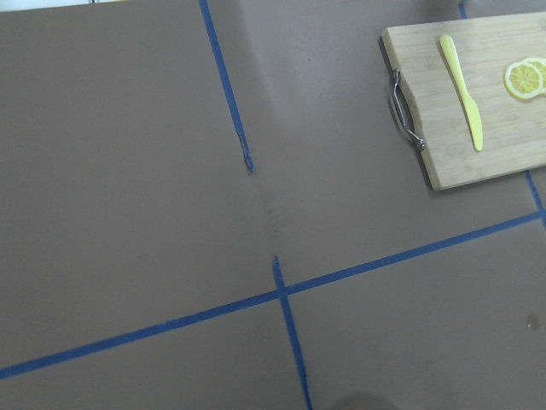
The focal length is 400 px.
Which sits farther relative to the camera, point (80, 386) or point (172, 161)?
point (172, 161)

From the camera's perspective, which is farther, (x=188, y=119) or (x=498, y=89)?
(x=498, y=89)

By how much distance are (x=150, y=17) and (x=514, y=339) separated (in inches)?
23.99

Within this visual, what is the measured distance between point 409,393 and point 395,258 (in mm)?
156

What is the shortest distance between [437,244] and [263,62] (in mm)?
322

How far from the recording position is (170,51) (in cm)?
47.7

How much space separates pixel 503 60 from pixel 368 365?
0.476 meters

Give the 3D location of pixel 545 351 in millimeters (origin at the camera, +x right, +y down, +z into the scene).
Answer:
(357, 189, 517)

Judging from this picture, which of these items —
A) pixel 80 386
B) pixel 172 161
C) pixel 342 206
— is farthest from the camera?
pixel 342 206

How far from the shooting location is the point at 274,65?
0.507 m

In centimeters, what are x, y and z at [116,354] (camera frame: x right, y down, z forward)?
(-15.6, 14.6, 39.5)

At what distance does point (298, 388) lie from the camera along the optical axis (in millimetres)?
432

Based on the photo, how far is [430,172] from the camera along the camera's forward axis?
20.41 inches

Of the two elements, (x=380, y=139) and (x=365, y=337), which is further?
(x=380, y=139)

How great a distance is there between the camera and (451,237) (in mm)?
518

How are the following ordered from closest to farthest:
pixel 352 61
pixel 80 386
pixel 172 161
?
1. pixel 80 386
2. pixel 172 161
3. pixel 352 61

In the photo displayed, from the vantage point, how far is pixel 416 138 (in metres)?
0.522

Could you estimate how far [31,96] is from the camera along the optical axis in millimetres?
426

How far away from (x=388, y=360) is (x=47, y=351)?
36.3cm

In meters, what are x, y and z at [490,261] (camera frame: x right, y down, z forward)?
(0.288, 0.072, 0.525)

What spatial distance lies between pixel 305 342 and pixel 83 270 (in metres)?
0.249

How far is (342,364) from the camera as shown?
449 millimetres

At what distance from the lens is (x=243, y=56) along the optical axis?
499mm
